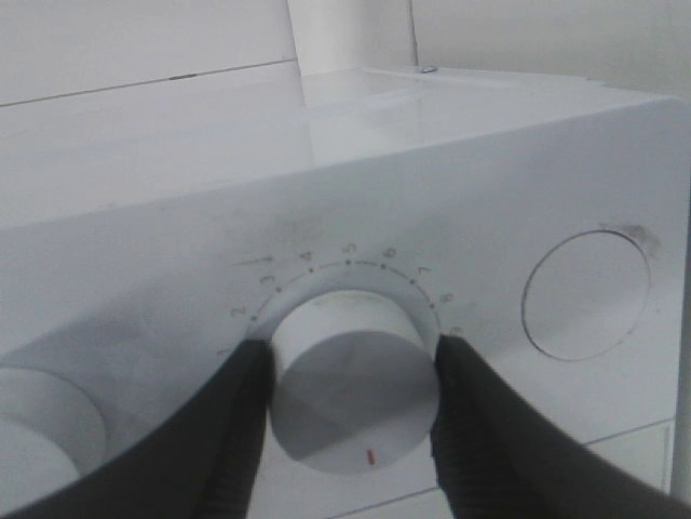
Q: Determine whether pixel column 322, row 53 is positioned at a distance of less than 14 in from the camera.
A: no
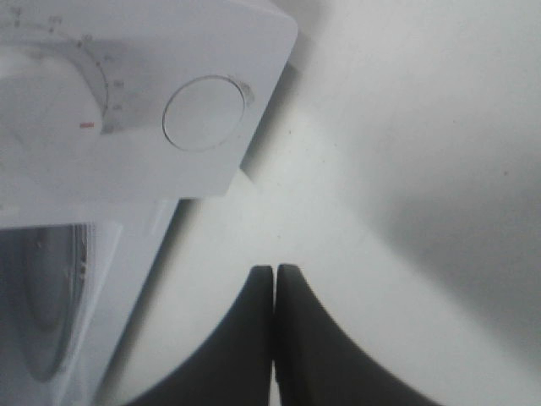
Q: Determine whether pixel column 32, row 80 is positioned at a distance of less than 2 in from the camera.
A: no
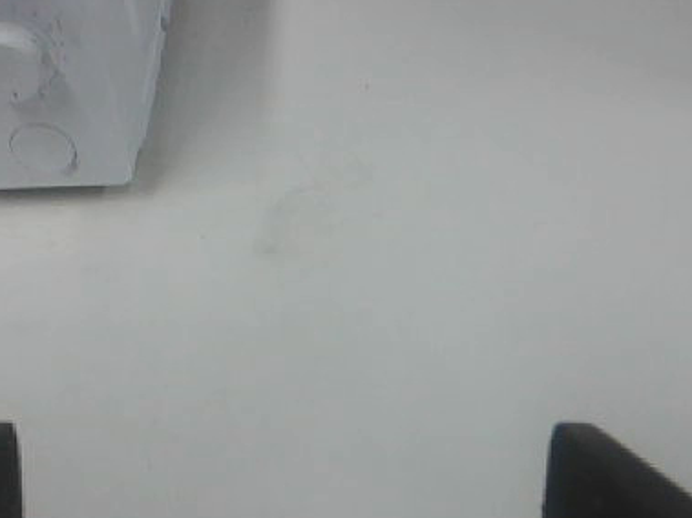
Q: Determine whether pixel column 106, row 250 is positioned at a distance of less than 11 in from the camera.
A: no
